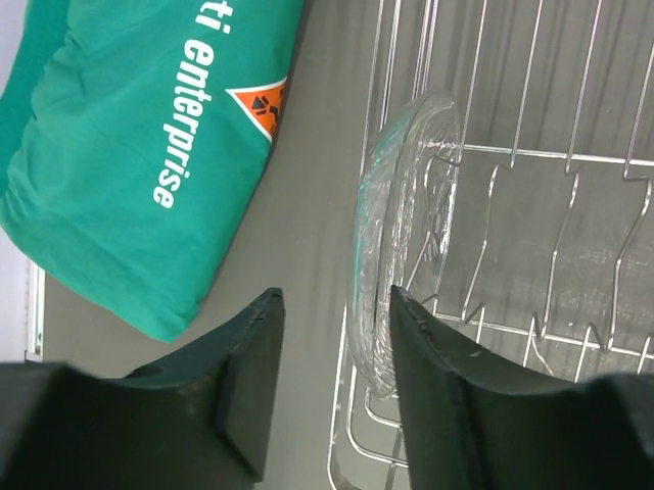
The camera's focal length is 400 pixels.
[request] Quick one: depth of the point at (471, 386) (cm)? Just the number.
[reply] 6.1
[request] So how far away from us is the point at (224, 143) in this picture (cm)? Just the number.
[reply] 28.1
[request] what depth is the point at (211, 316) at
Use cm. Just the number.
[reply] 33.6
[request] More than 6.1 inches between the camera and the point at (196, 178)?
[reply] yes
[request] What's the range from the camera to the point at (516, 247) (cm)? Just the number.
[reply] 26.4
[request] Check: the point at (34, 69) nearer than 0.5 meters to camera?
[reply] yes
